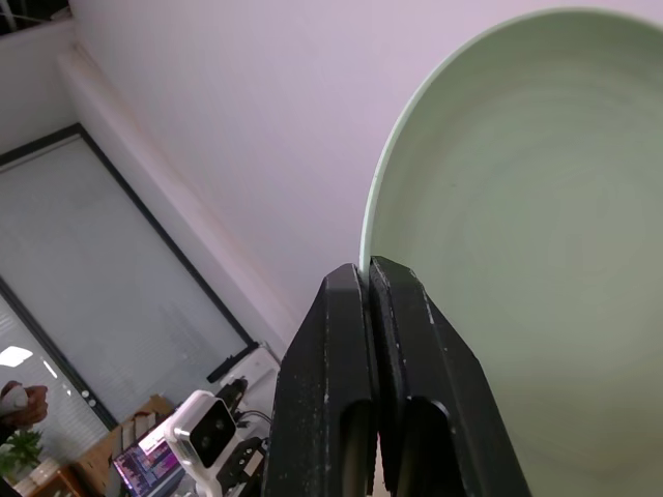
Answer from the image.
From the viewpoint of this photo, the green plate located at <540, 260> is 131 mm away.
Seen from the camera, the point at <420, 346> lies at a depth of 67 mm.
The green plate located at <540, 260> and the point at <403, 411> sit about 92 mm from each other.
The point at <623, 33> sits 124 mm from the camera.
